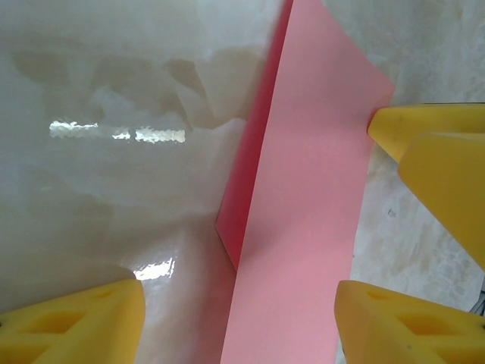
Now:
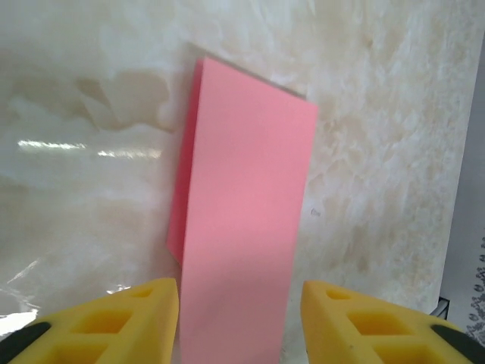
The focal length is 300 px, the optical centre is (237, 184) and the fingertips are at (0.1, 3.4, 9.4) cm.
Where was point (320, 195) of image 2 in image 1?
[398, 193]
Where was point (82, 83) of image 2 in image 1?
[176, 66]
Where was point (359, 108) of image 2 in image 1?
[441, 90]
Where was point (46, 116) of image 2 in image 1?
[134, 111]
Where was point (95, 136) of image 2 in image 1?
[188, 136]
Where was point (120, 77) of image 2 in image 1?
[217, 58]
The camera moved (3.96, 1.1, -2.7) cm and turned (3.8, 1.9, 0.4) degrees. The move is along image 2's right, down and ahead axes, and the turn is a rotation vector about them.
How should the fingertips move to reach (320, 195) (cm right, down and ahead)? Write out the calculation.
Same point in image 1: (398, 193)
Lens distortion: small
Corrected for the turn = (398, 193) rotated by (-3.8, -1.9, -0.4) degrees = (386, 212)
Shift in x = 386 - 320 = 66 px
Pixels from centre = 386 - 237 = 149 px
Depth = (focal length * move right - pixels from centre * move ahead) / shift = (300 * 3.96 - 149 * (-2.7)) / 66 = (1188 - (-402.3)) / 66 = 1590.3 / 66 = 24.1 cm
Right of the camera = (x - centre x) * depth / focal length = (320 - 237) * 24.1 / 300 = 6.7 cm
Down from the camera = (y - centre y) * depth / focal length = (195 - 184) * 24.1 / 300 = 0.9 cm
From the fingertips = (right, down, depth) - fingertips = (6.7, 0.9, 24.1) - (0.1, 3.4, 9.4) = (6.6, -2.5, 14.7) cm
Between the fingers? no
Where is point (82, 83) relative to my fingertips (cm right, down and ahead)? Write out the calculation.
Same point in image 1: (176, 66)
Lens distortion: small
Corrected for the turn = (176, 66) rotated by (-3.8, -1.9, -0.4) degrees = (166, 88)
Shift in x = 166 - 82 = 84 px
Pixels from centre = 166 - 237 = -71 px
Depth = (focal length * move right - pixels from centre * move ahead) / shift = (300 * 3.96 - (-71) * (-2.7)) / 84 = (1188 - 191.7) / 84 = 996.3 / 84 = 11.9 cm
Right of the camera = (x - centre x) * depth / focal length = (82 - 237) * 11.9 / 300 = -6.1 cm
Down from the camera = (y - centre y) * depth / focal length = (83 - 184) * 11.9 / 300 = -4.0 cm
From the fingertips = (right, down, depth) - fingertips = (-6.1, -4.0, 11.9) - (0.1, 3.4, 9.4) = (-6.2, -7.4, 2.5) cm
Between the fingers? no
